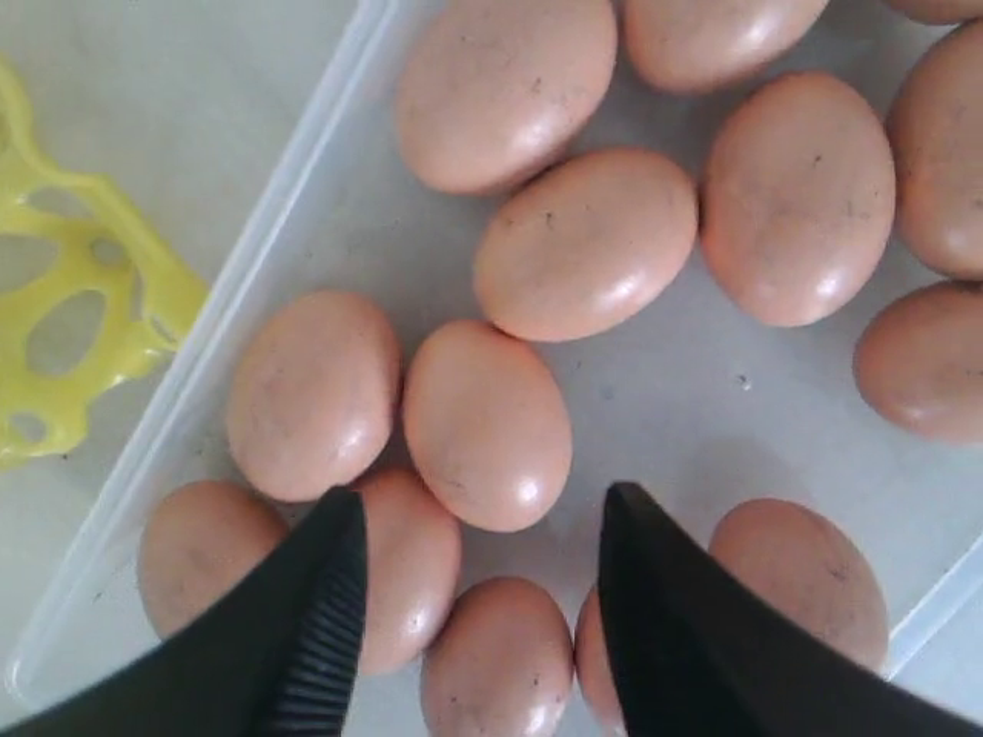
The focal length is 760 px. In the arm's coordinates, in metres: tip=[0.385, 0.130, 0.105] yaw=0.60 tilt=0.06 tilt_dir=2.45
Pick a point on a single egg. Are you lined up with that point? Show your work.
Single egg: at (487, 426)
Going straight down, the gripper lands at: (487, 402)
Gap right in the picture ≈ 0.000 m
Gap up in the picture ≈ -0.005 m
Picture right, in the arm's axes = (cos(yaw), sin(yaw)) = (cos(0.60), sin(0.60)) = (0.825, 0.565)
Picture up, in the arm's axes = (-sin(yaw), cos(yaw)) = (-0.565, 0.825)
Move = gap right × picture right + gap up × picture up = 0.000 × (0.825, 0.565) + (-0.005) × (-0.565, 0.825) = (0.003, -0.004) m
Goal = tip + move = (0.385, 0.130) + (0.003, -0.004) = (0.388, 0.126) m
Distance to move = √(0.003² + (-0.004)²) = 0.005 m
Lined up (within 0.02 m)? 0.005 < 0.02, so yes
